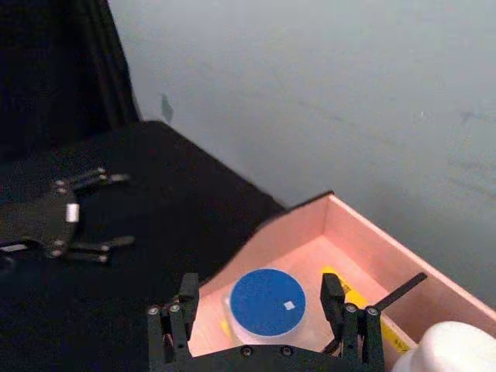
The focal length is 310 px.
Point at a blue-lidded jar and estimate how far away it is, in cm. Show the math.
Pixel: (267, 302)
Edges: (229, 302), (305, 302)
Span in the image = 305 - 229 = 76 px
Physical span ≈ 5.1 cm
Depth = focal length * physical span / span in the image = 310 * 5.1 / 76 = 20.8 cm
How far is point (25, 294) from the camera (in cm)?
38.5
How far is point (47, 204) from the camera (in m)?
0.303
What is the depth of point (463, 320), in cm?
21.3
